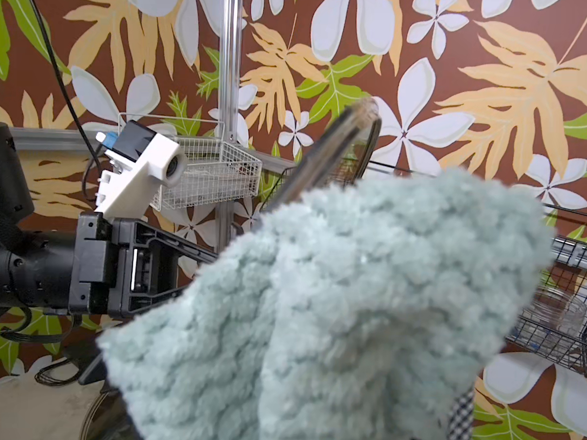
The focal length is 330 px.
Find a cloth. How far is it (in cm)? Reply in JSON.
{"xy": [323, 342], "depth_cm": 6.2}
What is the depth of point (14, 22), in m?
0.496
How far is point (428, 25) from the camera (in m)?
0.540
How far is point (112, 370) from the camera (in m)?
0.081
